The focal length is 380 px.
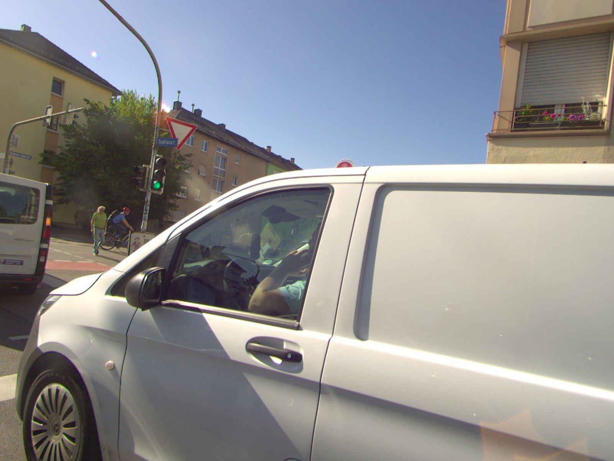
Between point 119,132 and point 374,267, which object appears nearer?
point 374,267

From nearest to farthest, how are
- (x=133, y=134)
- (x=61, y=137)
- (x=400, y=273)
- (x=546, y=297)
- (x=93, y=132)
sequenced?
(x=546, y=297), (x=400, y=273), (x=93, y=132), (x=133, y=134), (x=61, y=137)

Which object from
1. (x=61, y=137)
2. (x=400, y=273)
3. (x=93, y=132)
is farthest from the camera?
(x=61, y=137)

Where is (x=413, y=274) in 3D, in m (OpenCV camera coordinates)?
(0.43, 0.17, 1.54)

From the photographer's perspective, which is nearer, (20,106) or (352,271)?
(352,271)

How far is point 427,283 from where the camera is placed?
1524 millimetres

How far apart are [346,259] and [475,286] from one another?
48 cm

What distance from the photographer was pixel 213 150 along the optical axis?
44.6 metres

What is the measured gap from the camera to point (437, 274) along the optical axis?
151 centimetres

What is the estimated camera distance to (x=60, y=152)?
29467 millimetres

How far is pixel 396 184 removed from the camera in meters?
1.33

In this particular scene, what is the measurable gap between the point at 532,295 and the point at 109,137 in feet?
95.1

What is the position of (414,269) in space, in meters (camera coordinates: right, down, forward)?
(0.43, 0.15, 1.54)

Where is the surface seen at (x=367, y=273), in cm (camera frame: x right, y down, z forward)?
(26, 18, 162)

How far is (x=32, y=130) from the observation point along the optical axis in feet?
90.8

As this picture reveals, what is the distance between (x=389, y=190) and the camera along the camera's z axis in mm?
1279

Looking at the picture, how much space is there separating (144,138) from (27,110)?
8.66 m

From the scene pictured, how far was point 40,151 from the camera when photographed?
92.5 ft

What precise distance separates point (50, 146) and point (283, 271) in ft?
109

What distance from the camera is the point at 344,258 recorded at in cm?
145

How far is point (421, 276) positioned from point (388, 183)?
43cm

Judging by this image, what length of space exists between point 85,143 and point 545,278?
30.7m

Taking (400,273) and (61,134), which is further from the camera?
(61,134)
